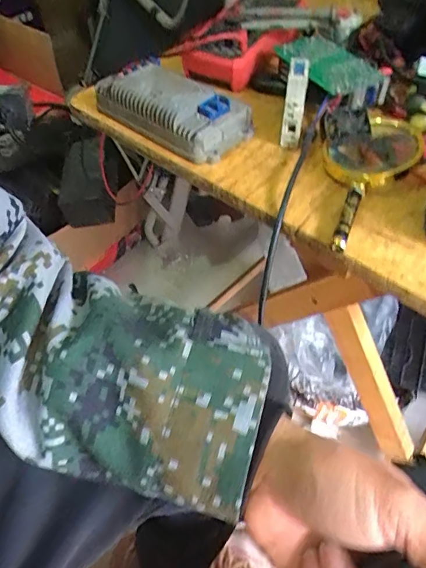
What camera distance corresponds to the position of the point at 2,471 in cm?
33.2

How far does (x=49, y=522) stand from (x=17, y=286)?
0.169 metres

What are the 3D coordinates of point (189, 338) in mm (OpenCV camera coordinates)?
(-15, 34, 281)

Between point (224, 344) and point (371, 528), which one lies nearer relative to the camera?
point (371, 528)

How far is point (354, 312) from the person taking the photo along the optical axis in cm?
58.2

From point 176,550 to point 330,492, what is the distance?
1.201ft

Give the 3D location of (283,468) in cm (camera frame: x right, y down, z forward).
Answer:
(3.7, 9.7, 23.8)

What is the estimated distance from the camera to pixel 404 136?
43.9 cm

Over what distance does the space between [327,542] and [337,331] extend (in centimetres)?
41.4

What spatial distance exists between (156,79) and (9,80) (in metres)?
0.702

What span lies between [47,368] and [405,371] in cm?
69.4

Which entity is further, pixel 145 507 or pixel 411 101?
pixel 411 101

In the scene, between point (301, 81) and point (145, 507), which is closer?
point (145, 507)

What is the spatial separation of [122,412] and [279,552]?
0.116m

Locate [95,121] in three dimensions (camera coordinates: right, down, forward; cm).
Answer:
(-13.0, -18.1, 50.4)

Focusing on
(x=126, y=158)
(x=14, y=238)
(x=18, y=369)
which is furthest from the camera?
(x=126, y=158)

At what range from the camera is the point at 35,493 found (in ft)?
1.067

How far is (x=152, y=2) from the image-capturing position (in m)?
0.764

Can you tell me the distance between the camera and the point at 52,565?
1.032 ft

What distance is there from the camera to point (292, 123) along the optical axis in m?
0.440

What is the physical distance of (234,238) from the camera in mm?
1158

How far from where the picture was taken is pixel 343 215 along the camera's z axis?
379mm

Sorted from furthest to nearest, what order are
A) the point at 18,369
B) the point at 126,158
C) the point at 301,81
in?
the point at 126,158 > the point at 301,81 > the point at 18,369
